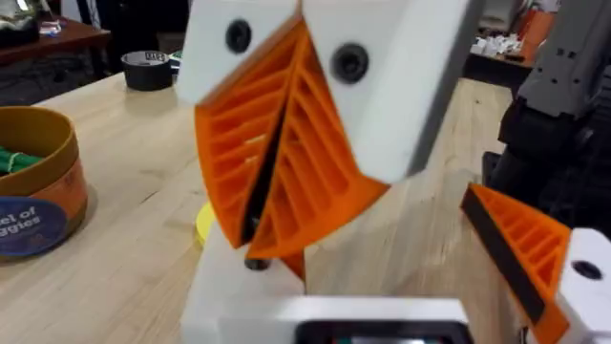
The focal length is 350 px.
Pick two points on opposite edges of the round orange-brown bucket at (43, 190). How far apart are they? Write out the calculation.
Actual span ~ 14.6 cm
Edge pixels: (43, 109), (43, 250)
Span in pixels = 250 - 109 = 141 px
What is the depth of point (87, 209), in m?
0.388
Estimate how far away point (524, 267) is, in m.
0.172
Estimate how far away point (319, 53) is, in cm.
11.1
